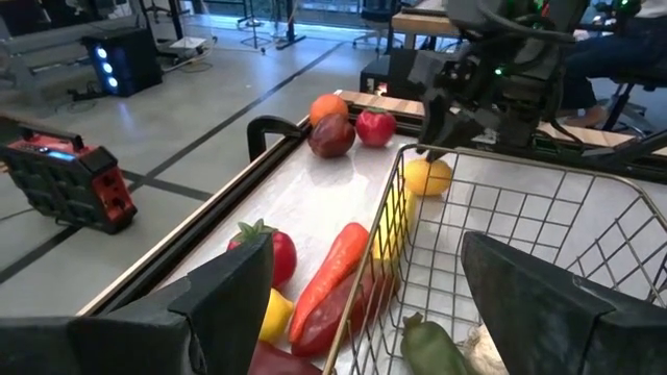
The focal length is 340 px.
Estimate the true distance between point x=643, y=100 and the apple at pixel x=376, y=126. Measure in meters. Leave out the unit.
2.920
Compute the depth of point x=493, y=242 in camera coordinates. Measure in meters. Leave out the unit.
0.095
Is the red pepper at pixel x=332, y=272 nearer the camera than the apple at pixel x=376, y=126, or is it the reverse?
red pepper
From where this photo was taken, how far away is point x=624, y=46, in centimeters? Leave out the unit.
150.4
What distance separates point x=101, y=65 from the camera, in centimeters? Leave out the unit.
285.3
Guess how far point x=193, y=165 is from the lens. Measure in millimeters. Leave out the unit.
2114
